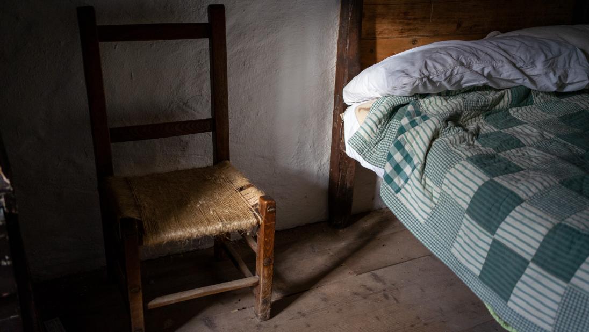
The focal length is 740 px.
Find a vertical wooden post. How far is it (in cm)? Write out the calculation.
Position in the image: (98, 122)
Edges: (86, 6), (112, 277)
Span in the image = sqrt((112 - 86)**2 + (277 - 6)**2) = 272 px
True span ~ 73.2 cm
Distance from the camera = focal length * true span / span in the image = 740 * 73.2 / 272 = 199.1 cm
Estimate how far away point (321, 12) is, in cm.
235.9
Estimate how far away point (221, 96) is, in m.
2.13
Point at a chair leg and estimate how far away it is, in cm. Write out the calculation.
Position in the image: (264, 258)
Edges: (262, 319), (268, 196)
Span in the image = sqrt((268 - 262)**2 + (319 - 196)**2) = 123 px
True span ~ 34.1 cm
Distance from the camera = focal length * true span / span in the image = 740 * 34.1 / 123 = 205.2 cm
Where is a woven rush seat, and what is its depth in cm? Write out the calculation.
Position in the image: (186, 202)
Edges: (111, 202), (257, 202)
Span in the image = 257 - 111 = 146 px
True span ~ 39.3 cm
Distance from the camera = focal length * true span / span in the image = 740 * 39.3 / 146 = 199.2 cm
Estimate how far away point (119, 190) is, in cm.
198.9
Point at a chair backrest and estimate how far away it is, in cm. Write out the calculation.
Position in the image: (160, 128)
Edges: (86, 85), (226, 81)
Span in the image = sqrt((226 - 86)**2 + (85 - 81)**2) = 140 px
True span ~ 39.0 cm
Distance from the camera = focal length * true span / span in the image = 740 * 39.0 / 140 = 206.1 cm
